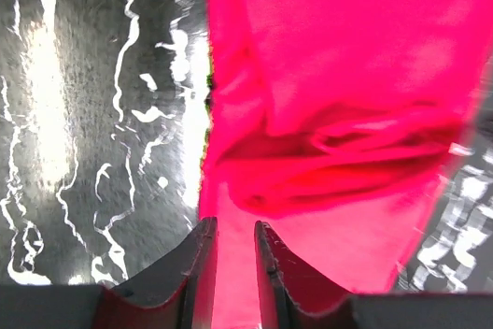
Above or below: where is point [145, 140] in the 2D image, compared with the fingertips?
Above.
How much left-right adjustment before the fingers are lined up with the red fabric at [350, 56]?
Right: 2.7 in.
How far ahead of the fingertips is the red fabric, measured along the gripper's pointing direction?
4.7 in.
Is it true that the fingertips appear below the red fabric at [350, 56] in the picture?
Yes.
